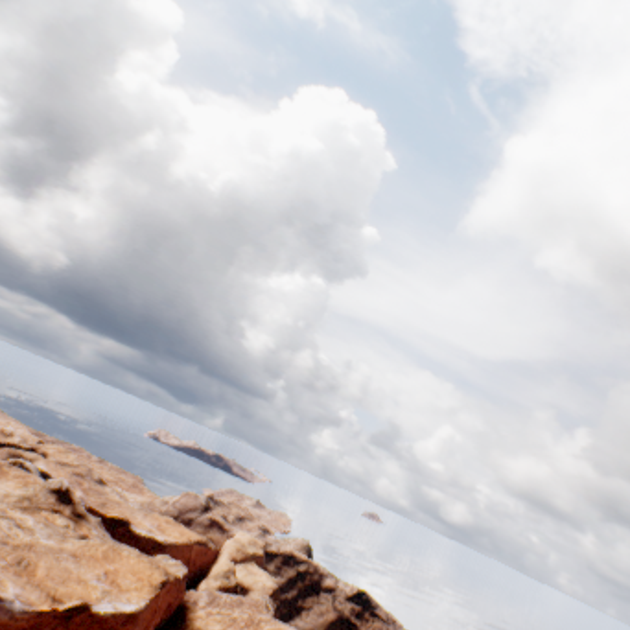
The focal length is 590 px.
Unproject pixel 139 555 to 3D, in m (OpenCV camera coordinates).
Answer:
(-16.45, 23.10, 61.90)

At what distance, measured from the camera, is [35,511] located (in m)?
60.3

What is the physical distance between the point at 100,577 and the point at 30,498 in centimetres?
1785

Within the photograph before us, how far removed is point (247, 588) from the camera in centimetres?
7891

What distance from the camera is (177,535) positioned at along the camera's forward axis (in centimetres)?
8080

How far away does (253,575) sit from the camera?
81.9m

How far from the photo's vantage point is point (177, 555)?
7766 cm

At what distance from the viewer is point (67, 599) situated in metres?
41.7

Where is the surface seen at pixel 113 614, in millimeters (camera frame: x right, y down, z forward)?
(-13181, 20077, 43626)

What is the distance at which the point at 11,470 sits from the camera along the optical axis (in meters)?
66.9

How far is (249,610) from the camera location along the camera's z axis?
66607mm

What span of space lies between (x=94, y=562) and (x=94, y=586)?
3.34 m

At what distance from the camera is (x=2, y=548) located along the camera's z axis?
46083mm

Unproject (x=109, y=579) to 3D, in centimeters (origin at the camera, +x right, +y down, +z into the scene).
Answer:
(-1481, 1951, 4792)
